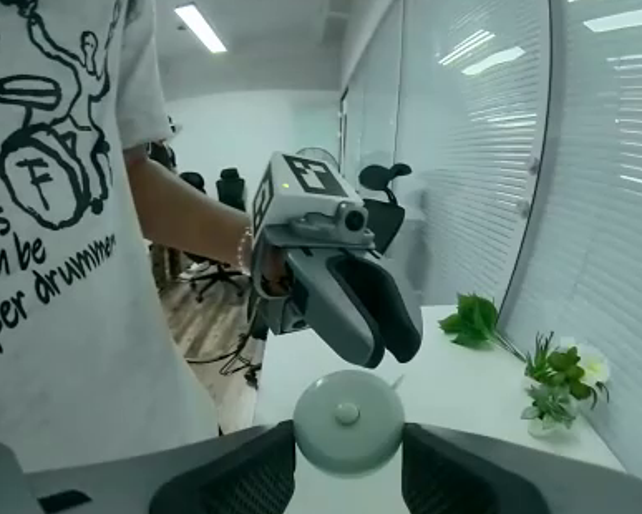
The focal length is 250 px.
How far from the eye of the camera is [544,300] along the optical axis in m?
0.455

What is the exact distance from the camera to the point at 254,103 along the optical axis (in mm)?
3994

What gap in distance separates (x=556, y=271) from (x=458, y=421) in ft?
1.335

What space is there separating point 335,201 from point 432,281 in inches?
40.15

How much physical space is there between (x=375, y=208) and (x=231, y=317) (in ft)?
5.208

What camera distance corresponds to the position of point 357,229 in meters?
0.219

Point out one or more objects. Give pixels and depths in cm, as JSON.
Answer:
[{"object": "round tape measure", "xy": [349, 417], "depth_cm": 8.6}]

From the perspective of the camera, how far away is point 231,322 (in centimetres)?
206.4

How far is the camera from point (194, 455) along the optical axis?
58mm

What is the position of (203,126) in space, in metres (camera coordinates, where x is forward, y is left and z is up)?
(4.011, 1.993, 2.245)

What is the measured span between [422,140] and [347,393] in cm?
135.8

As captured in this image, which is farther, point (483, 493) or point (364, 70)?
point (364, 70)

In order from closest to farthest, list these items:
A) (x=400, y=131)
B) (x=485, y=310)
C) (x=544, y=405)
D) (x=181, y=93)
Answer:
(x=544, y=405), (x=485, y=310), (x=400, y=131), (x=181, y=93)

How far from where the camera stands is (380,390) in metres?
0.093

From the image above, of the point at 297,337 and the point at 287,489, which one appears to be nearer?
the point at 287,489

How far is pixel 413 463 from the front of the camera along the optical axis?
71mm

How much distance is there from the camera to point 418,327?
0.440 ft

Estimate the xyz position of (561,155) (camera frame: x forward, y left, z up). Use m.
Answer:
(0.414, -0.522, 0.255)
